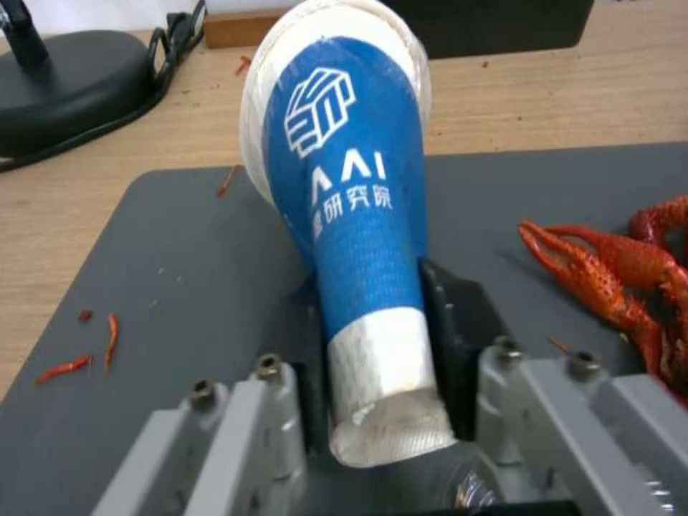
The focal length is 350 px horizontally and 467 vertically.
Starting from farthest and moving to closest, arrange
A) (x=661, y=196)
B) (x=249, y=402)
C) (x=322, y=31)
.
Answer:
(x=661, y=196) > (x=322, y=31) > (x=249, y=402)

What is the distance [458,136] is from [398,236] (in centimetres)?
18.1

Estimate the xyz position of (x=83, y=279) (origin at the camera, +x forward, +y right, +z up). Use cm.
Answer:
(19.4, -14.5, -0.7)

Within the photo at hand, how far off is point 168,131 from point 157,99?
0.048 meters

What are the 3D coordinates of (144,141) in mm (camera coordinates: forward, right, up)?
(281, -161, 73)

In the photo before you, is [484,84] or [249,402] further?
[484,84]

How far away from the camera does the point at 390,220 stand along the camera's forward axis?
10.9 cm

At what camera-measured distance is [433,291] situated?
10.7cm

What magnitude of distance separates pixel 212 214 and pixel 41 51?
0.762ft

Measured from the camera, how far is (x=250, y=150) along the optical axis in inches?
6.01

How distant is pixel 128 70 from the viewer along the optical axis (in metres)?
0.307

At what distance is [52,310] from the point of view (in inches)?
7.27

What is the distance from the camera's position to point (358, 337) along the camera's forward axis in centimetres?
9.6

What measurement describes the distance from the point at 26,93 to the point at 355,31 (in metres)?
0.303

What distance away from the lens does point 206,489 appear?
6.0 centimetres

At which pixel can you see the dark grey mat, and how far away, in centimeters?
(180, 286), 18.6 centimeters

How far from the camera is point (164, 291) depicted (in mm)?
185

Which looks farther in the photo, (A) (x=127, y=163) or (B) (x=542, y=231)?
(A) (x=127, y=163)

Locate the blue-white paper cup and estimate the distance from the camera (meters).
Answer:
[351,215], 0.108 meters
